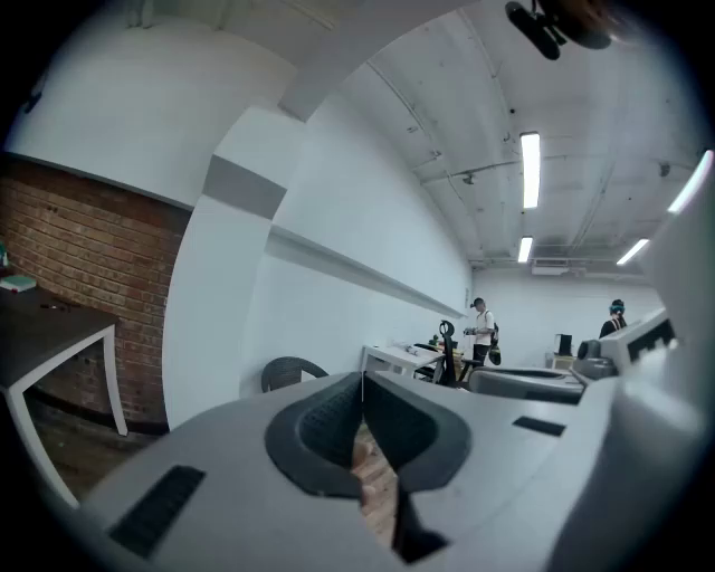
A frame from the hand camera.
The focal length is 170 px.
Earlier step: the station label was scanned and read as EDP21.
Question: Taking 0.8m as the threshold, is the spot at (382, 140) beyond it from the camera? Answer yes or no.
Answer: Yes

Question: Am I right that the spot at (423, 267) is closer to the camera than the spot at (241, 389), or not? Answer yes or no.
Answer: No

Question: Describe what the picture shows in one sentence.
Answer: A wide fisheye view over a grey gripper with black jaws shows a white-walled room with a section of brick wall, tables, chairs, ceiling lights and two people in the background.

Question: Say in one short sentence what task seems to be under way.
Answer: No clear task is under way at the gripper, which is empty, while people stand in the background of the room.

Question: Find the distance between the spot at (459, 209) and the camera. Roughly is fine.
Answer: Approximately 2.7m.

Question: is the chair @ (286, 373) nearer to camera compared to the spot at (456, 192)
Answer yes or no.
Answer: Yes

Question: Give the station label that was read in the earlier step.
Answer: EDP21

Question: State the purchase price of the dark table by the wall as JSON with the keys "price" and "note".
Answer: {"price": null, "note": "The price can't be told from the photo."}

